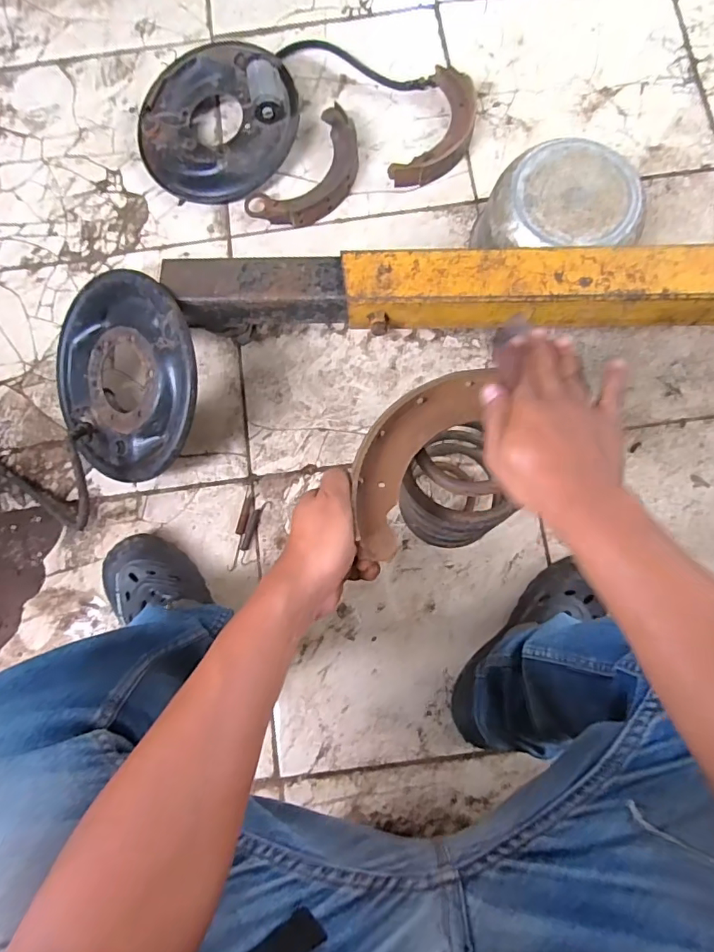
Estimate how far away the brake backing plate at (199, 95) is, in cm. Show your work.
Edges: (218, 42), (218, 204)
Actual size parallel to the image plane ≈ 26.4 cm
Size in the image = 204 - 42 = 162 px
Focal length ≈ 510 px
Depth = focal length · actual size / size in the image = 510 · 26.4 / 162 = 83.1 cm
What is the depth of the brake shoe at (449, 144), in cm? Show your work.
Edges: (454, 68), (397, 188)
Actual size parallel to the image plane ≈ 21.6 cm
Size in the image = √((454 - 397)² + (188 - 68)²) = 133 px
Depth = focal length · actual size / size in the image = 510 · 21.6 / 133 = 82.8 cm
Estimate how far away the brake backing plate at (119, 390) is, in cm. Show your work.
Edges: (127, 270), (127, 483)
Actual size parallel to the image plane ≈ 28.8 cm
Size in the image = 483 - 270 = 213 px
Depth = focal length · actual size / size in the image = 510 · 28.8 / 213 = 69.0 cm
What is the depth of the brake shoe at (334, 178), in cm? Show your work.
Edges: (345, 111), (252, 218)
Actual size parallel to the image plane ≈ 23.0 cm
Size in the image = √((345 - 252)² + (218 - 111)²) = 142 px
Depth = focal length · actual size / size in the image = 510 · 23.0 / 142 = 82.6 cm
